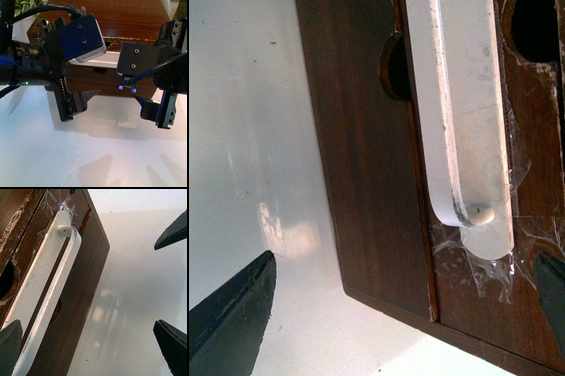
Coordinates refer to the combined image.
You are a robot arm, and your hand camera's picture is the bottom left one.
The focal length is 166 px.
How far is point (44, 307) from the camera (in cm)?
15.0
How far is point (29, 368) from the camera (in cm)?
14.1
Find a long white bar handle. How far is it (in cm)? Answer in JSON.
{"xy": [47, 293], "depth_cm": 15.6}
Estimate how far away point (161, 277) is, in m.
0.284
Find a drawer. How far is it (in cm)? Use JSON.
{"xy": [28, 251], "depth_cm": 16.6}
